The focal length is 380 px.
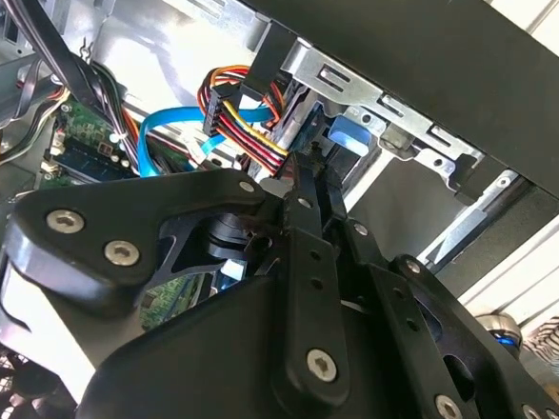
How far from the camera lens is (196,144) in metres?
0.259

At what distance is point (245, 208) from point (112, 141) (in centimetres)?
23.5

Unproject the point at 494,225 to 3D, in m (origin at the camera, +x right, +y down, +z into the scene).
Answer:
(0.086, 0.006, 0.149)

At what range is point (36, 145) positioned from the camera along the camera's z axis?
1.072 ft

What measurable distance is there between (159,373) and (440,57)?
11.5cm

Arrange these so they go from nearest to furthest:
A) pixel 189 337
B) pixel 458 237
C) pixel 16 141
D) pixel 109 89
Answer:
pixel 189 337 → pixel 458 237 → pixel 109 89 → pixel 16 141

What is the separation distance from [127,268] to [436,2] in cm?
11.0

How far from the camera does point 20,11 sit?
0.517 ft

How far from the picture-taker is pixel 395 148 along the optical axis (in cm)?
15.4

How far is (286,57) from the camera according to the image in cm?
12.4

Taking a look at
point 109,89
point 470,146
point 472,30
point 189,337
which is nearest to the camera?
point 189,337

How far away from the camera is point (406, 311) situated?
0.297 ft

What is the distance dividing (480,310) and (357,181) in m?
0.344

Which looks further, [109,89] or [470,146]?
[109,89]

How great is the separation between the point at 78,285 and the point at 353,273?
2.83 inches

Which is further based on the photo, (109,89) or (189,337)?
(109,89)

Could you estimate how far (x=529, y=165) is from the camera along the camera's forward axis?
13.4 centimetres

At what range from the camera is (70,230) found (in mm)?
74

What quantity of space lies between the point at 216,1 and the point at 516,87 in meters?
0.099

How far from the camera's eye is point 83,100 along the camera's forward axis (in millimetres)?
216

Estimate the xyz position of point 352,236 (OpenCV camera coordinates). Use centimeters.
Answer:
(2.4, 0.9, 12.6)

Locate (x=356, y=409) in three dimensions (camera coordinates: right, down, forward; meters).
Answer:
(0.014, 0.037, 0.070)
